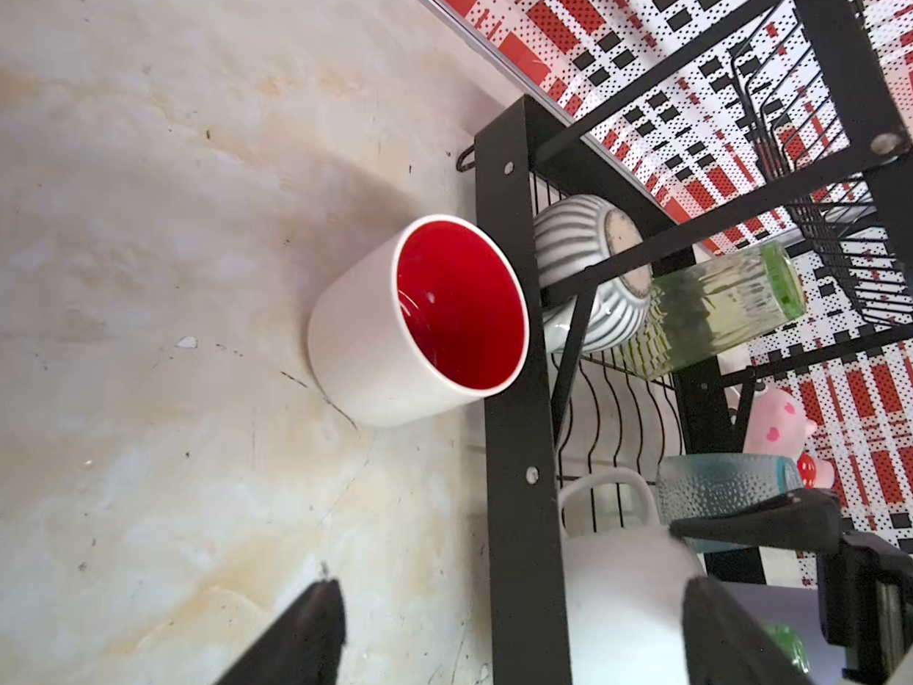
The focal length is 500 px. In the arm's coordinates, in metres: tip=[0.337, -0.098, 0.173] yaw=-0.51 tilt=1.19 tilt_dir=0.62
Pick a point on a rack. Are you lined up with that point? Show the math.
Rack: at (886, 215)
Spot straight below the gripper: (211, 619)
Error right in the image ≈ 0.125 m
Error up in the image ≈ 0.124 m
Image right, in the arm's axes = (cos(yaw), sin(yaw)) = (cos(-0.51), sin(-0.51)) = (0.873, -0.488)
Image up, in the arm's axes = (-sin(yaw), cos(yaw)) = (0.488, 0.873)
Move = error right × image right + error up × image up = 0.125 × (0.873, -0.488) + 0.124 × (0.488, 0.873) = (0.170, 0.047) m
Target = tip + move = (0.337, -0.098) + (0.170, 0.047) = (0.507, -0.051) m
Distance to move = √(0.170² + 0.047²) = 0.176 m
Lined up (within 0.02 m)? 0.176 ≥ 0.02, so no
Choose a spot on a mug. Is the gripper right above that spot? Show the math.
Mug: at (451, 319)
Spot straight below the gripper: (211, 619)
Error right in the image ≈ 0.079 m
Error up in the image ≈ 0.144 m
Image right, in the arm's axes = (cos(yaw), sin(yaw)) = (cos(-0.51), sin(-0.51)) = (0.873, -0.488)
Image up, in the arm's axes = (-sin(yaw), cos(yaw)) = (0.488, 0.873)
Move = error right × image right + error up × image up = 0.079 × (0.873, -0.488) + 0.144 × (0.488, 0.873) = (0.139, 0.087) m
Target = tip + move = (0.337, -0.098) + (0.139, 0.087) = (0.476, -0.011) m
Distance to move = √(0.139² + 0.087²) = 0.164 m
Lined up (within 0.02 m)? 0.164 ≥ 0.02, so no
